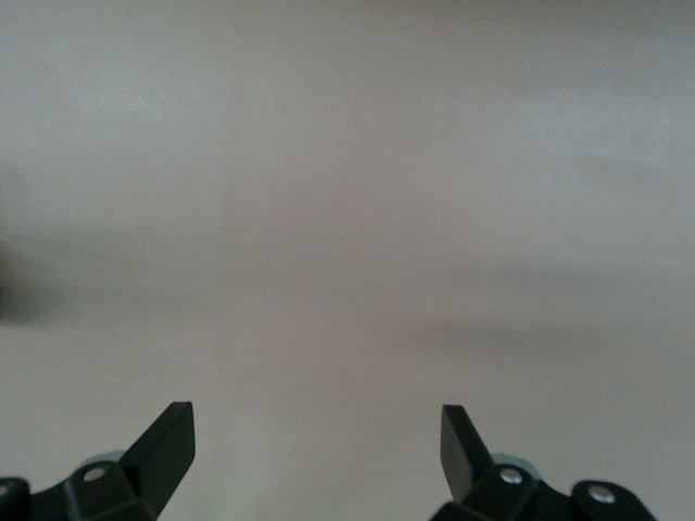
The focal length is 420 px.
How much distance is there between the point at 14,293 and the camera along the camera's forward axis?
1.822 ft

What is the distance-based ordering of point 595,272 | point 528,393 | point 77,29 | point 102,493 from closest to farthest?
point 102,493 < point 77,29 < point 595,272 < point 528,393

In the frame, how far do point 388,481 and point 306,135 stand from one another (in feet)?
1.670

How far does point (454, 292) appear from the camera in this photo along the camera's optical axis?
0.560 m

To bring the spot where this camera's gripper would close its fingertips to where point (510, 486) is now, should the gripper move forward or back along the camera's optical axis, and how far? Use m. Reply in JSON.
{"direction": "back", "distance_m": 0.063}

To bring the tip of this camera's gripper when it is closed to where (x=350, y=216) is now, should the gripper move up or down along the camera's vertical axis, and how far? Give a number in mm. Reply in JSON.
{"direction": "up", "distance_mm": 118}

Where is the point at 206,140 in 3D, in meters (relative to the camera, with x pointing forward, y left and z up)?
(0.513, 0.176, 0.149)

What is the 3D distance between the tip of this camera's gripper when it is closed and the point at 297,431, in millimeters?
484

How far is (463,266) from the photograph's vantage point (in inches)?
21.74

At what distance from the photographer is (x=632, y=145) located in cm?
51.9

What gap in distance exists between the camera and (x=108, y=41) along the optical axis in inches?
19.15

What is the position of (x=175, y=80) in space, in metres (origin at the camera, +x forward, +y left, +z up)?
(0.497, 0.208, 0.216)

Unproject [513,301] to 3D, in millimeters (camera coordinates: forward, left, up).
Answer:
(564, -219, -52)

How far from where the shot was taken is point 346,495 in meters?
0.631

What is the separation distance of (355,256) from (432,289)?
11.2 cm

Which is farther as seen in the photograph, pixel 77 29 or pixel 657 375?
pixel 657 375

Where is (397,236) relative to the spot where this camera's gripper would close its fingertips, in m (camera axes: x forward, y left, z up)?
(0.379, -0.072, 0.093)

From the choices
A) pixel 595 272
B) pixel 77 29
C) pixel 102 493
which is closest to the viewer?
pixel 102 493

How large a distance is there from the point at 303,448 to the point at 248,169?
403mm

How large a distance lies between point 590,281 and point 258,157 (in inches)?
18.20

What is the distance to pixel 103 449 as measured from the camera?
610 mm

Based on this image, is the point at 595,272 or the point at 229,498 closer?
the point at 595,272

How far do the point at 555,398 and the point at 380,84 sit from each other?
0.493 metres

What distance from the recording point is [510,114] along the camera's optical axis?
51.0 cm

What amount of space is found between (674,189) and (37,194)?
2.659 ft

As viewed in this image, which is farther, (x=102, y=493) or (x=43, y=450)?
(x=43, y=450)

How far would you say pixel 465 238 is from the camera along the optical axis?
544 millimetres
